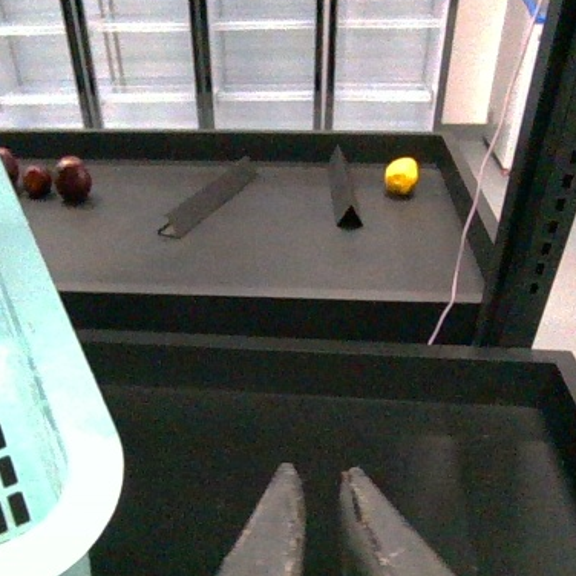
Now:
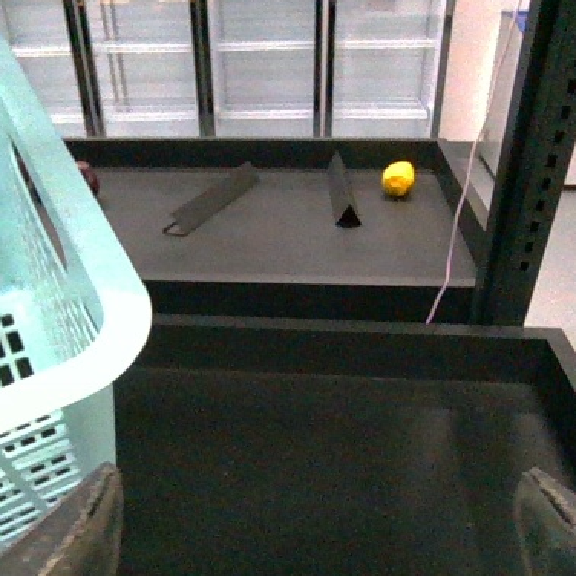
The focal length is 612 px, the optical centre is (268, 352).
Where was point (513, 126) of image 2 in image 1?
[527, 139]
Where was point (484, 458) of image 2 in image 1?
[490, 491]
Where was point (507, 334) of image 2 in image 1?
[515, 357]
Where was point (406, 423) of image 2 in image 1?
[409, 451]
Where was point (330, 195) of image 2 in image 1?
[331, 193]
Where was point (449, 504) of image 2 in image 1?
[453, 543]
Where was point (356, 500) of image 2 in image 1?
hidden
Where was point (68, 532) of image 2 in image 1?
on the gripper
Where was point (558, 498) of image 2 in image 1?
on the gripper
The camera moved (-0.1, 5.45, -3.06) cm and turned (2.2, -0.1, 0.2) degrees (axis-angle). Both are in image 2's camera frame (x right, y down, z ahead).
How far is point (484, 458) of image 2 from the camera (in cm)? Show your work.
In image 1: (490, 491)
Lens distortion: small
Corrected for the turn = (490, 491) rotated by (-2.2, 0.1, -0.2) degrees = (494, 515)
Parallax in y = 515 - 458 = 57 px
Pixels from centre = 515 - 352 = 163 px
Depth = (focal length * move down - pixels from centre * move ahead) / parallax = (612 * 5.45 - 163 * (-3.06)) / 57 = (3335.4 - (-498.78)) / 57 = 3834.18 / 57 = 67.3 cm
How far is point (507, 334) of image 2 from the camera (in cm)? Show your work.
In image 1: (515, 357)
Lens distortion: small
Corrected for the turn = (515, 357) rotated by (-2.2, 0.1, -0.2) degrees = (517, 380)
Parallax in y = 380 - 334 = 46 px
Pixels from centre = 380 - 352 = 28 px
Depth = (focal length * move down - pixels from centre * move ahead) / parallax = (612 * 5.45 - 28 * (-3.06)) / 46 = (3335.4 - (-85.68)) / 46 = 3421.08 / 46 = 74.4 cm
